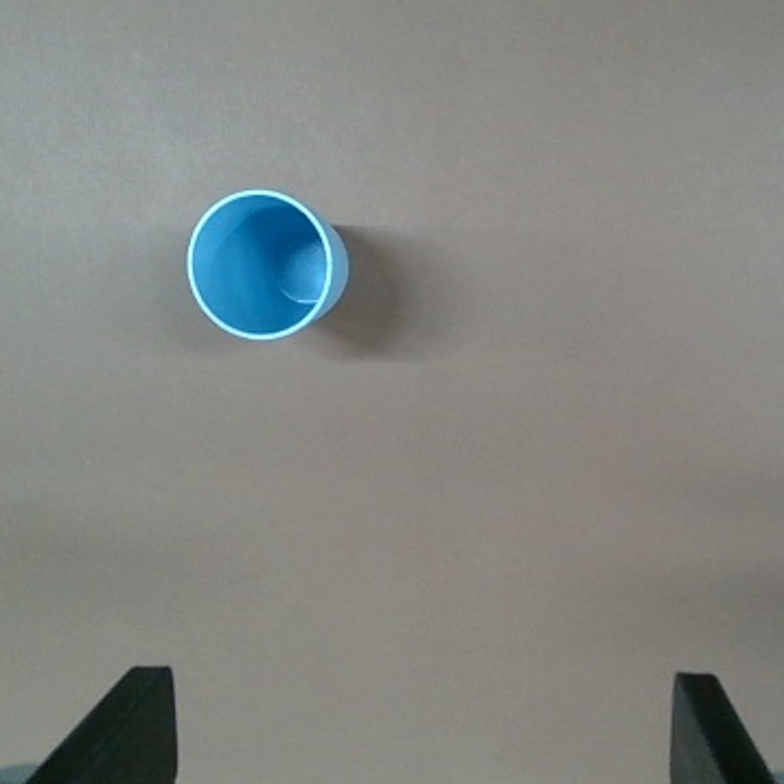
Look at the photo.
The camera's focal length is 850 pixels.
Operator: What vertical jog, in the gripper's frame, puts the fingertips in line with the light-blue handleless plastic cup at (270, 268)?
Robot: The gripper should go 8.8 centimetres up.
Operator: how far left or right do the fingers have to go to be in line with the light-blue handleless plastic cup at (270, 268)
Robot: Just about 12.5 centimetres left.
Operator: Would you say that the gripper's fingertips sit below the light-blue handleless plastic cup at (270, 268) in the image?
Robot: Yes.
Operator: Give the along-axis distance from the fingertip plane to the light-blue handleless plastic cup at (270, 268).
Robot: 39.7 centimetres from the fingertips.
